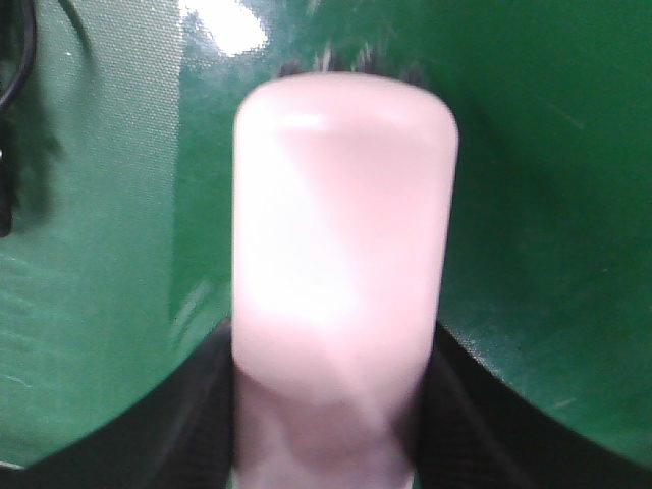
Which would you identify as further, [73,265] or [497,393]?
[73,265]

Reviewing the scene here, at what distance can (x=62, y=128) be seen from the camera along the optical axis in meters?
0.188

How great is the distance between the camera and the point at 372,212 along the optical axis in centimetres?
9.3

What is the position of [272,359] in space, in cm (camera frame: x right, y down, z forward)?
(-1.1, 2.7, 10.2)

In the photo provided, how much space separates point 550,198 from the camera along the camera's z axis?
18.0 centimetres

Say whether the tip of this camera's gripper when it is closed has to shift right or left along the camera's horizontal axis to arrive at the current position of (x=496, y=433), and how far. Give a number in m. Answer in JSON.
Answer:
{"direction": "right", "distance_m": 0.027}

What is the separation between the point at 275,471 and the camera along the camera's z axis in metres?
0.100

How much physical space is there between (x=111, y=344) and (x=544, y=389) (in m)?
0.186

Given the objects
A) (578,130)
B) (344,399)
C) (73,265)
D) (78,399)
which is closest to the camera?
(344,399)

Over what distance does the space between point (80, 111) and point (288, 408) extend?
0.496 ft

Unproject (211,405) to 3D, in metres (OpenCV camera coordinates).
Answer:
(-0.022, 0.033, 0.094)

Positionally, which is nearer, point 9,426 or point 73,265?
point 73,265

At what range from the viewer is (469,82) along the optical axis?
0.167 meters

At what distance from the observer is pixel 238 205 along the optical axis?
10.2cm

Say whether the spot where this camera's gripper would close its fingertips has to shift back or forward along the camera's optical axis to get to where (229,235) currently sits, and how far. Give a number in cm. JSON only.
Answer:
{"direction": "forward", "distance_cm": 7.5}

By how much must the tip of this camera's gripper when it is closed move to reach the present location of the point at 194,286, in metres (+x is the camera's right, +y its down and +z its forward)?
(-0.055, -0.006, 0.088)

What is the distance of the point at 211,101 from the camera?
17.9cm

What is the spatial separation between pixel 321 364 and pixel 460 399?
2.7 cm

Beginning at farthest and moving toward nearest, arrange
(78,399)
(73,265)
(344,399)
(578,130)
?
(78,399) > (73,265) > (578,130) > (344,399)

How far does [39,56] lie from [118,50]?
2.9 cm

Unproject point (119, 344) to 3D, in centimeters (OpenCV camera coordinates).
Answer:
(-9.1, 5.1, 22.3)

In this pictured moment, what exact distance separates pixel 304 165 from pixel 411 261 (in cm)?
2.8

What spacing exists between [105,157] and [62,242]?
0.043 metres

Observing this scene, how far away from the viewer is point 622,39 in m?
0.159

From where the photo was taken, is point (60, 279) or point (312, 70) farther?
point (60, 279)

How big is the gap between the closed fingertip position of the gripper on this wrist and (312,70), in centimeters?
9.8

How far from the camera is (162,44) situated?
173mm
